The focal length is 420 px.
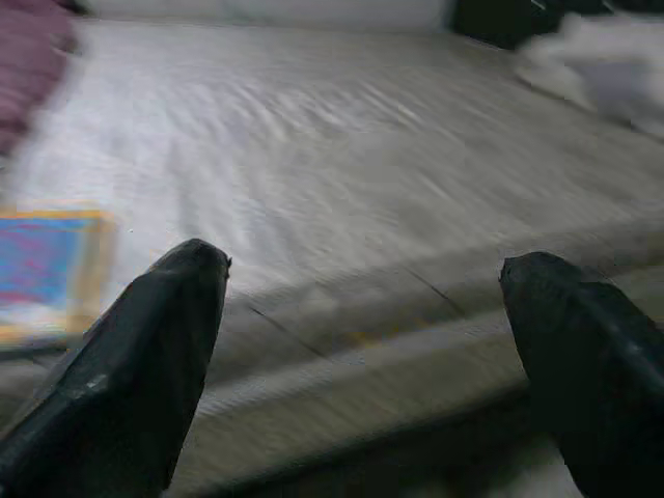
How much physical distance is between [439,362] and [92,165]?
0.418 metres

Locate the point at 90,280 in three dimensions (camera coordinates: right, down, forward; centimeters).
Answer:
(-17.4, 2.7, 30.3)

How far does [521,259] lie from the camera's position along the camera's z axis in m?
0.097

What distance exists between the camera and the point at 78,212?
0.373 metres

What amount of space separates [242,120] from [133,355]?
1.976ft

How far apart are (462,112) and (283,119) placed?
13.49 inches

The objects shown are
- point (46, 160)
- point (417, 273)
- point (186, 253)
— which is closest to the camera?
point (186, 253)

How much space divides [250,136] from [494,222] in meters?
0.335

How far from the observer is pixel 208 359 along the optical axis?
0.091 meters

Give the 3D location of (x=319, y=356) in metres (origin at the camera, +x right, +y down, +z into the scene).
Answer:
(-0.011, 0.087, 0.322)

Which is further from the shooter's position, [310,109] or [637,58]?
[637,58]

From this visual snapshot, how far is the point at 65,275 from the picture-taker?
303 millimetres

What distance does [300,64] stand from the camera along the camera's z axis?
0.951 meters

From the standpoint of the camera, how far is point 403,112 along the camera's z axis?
2.389ft

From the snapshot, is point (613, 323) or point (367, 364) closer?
point (613, 323)

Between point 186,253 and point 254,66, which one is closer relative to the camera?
point 186,253

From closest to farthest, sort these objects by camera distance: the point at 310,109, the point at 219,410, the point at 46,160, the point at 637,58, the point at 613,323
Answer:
the point at 613,323 < the point at 219,410 < the point at 46,160 < the point at 310,109 < the point at 637,58

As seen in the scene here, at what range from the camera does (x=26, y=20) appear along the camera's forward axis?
2.871ft

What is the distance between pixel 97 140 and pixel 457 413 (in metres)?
0.519

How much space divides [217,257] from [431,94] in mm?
846

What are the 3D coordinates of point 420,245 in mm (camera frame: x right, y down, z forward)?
(82, 3, 397)

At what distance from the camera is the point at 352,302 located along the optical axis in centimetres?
33.0

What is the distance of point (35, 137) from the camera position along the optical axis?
0.482 meters
